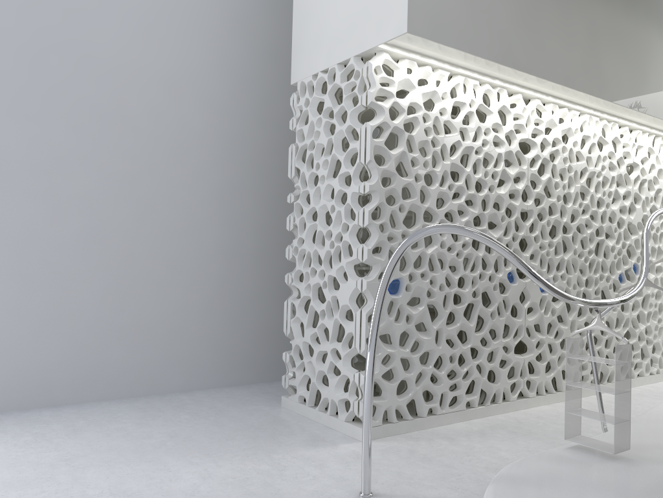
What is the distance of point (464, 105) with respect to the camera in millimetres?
5206

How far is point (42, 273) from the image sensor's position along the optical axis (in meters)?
5.24

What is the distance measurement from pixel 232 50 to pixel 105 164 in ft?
6.28

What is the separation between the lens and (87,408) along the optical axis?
17.3 feet

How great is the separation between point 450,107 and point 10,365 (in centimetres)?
452

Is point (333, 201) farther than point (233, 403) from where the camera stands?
No

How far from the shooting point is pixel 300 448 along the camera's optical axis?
4304 millimetres

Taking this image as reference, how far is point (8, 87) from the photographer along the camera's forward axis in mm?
5088

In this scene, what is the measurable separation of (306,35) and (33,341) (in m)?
3.76

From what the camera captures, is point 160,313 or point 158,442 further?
point 160,313

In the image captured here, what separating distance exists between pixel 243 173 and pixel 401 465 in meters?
3.68

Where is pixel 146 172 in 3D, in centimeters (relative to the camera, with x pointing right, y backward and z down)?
(-187, -580, -77)

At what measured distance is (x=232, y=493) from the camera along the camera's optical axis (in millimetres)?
3448

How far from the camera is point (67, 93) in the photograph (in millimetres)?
5367

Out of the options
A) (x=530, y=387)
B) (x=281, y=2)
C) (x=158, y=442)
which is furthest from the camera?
(x=281, y=2)

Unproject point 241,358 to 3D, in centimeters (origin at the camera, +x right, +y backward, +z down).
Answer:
(-100, -640, 122)

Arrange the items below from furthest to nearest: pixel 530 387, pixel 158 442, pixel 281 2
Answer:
1. pixel 281 2
2. pixel 530 387
3. pixel 158 442

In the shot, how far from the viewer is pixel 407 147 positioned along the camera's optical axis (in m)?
4.92

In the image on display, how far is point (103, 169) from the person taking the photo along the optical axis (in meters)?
5.55

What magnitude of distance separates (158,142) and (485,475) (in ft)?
14.2

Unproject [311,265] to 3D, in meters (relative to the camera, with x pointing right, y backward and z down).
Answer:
(-0.18, -5.17, 0.15)

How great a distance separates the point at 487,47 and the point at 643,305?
4.23 metres
